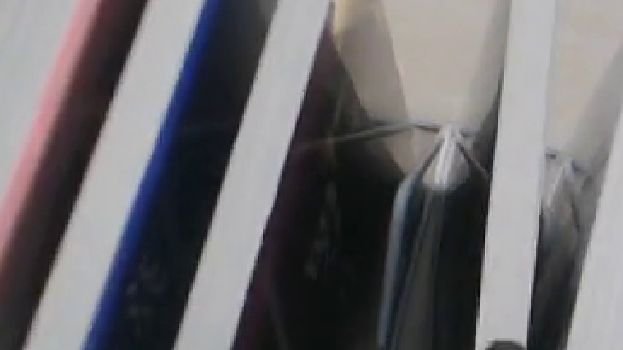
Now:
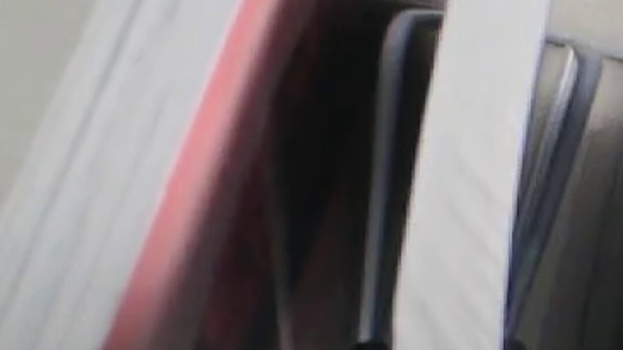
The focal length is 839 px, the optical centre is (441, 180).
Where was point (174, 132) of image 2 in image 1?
out of view
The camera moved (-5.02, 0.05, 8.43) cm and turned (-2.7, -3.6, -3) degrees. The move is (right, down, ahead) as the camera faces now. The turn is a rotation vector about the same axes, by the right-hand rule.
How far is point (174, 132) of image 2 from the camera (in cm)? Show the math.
Match in image 1: out of view, so can't triangulate
Depth ≈ 8.9 cm
